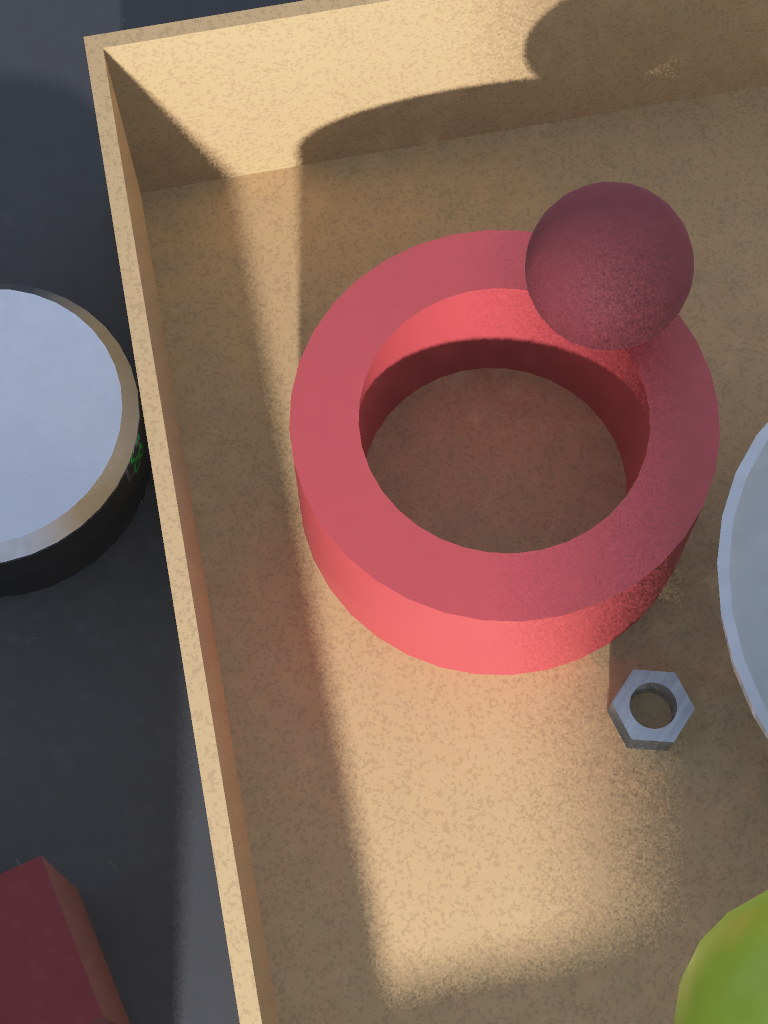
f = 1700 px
Operator: Could you estimate how far the ball at pixel x=609, y=266 is from the camera? Give it in centimetres. No need to be exact. Return JSON.
Robot: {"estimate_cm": 41}
Operator: Could you estimate how far the point at x=397, y=320 is from the camera? Give it in centimetres. No need to be exact. Return JSON.
Robot: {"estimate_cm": 45}
Operator: Could you estimate how far the nut at pixel x=661, y=688 is from the camera? Give it in centimetres. No need to be exact. Return JSON.
Robot: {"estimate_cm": 46}
